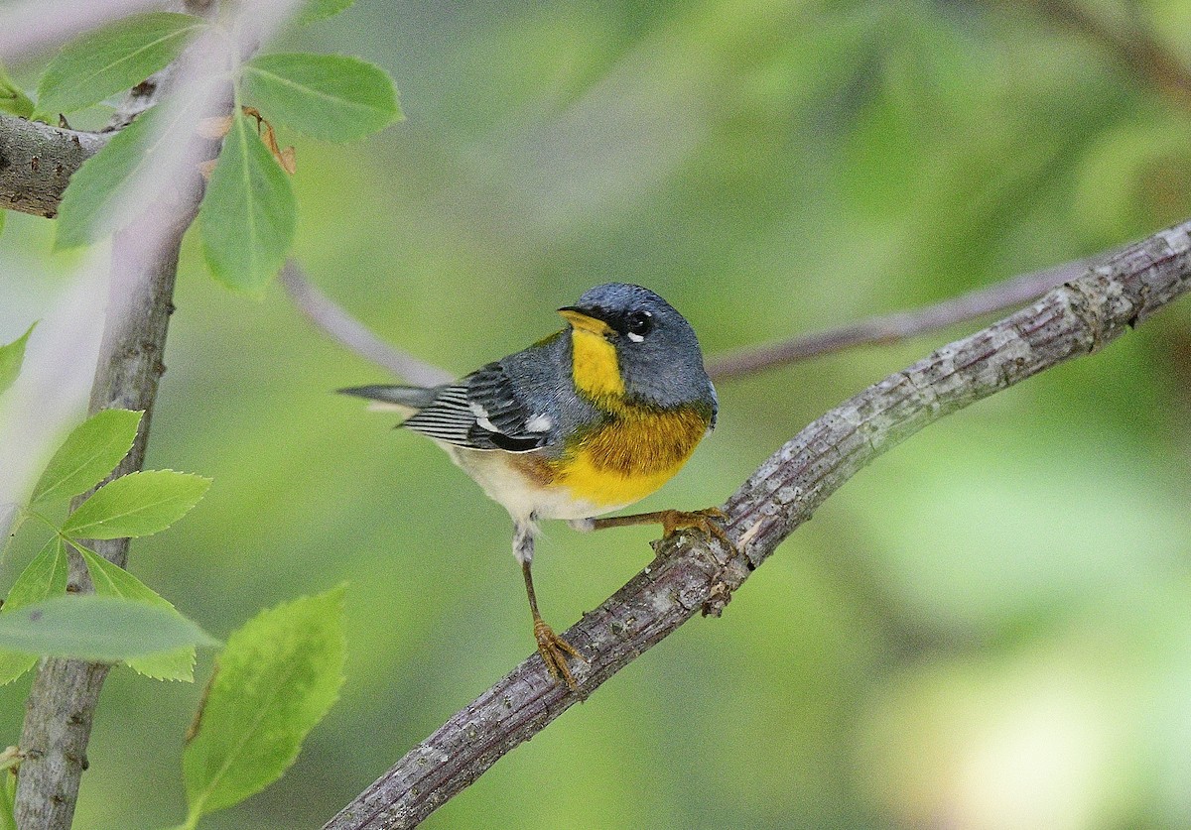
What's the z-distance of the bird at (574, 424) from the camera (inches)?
13.8 in
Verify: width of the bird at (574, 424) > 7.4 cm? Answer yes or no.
no
